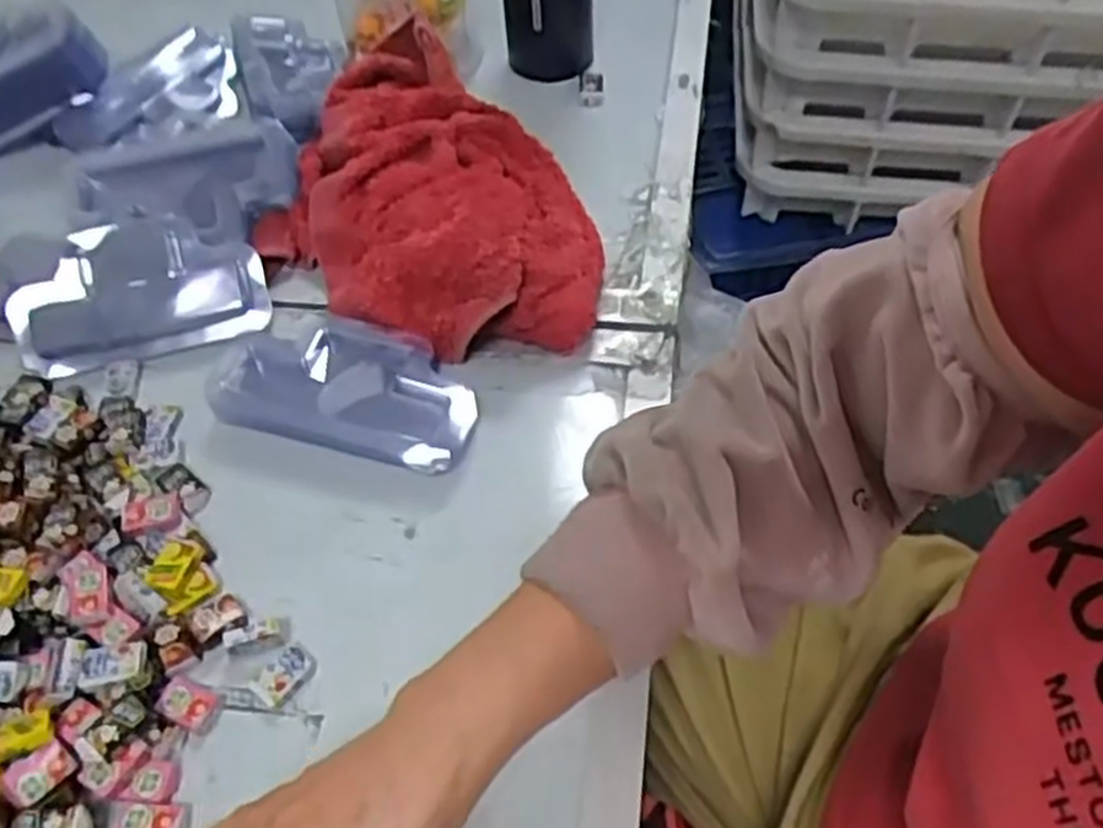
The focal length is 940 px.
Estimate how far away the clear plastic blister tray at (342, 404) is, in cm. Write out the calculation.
Endpoints: (223, 357), (477, 421)
True size ≈ 14.2 cm
Apparent size = √((477 - 223)² + (421 - 357)²) = 262 px
Distance = focal length · true size / apparent size = 940 · 14.2 / 262 = 50.9 cm
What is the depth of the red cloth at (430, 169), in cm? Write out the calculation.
Endpoints: (335, 79), (586, 339)
True size ≈ 21.8 cm
Apparent size = √((586 - 335)² + (339 - 79)²) = 361 px
Distance = focal length · true size / apparent size = 940 · 21.8 / 361 = 56.8 cm
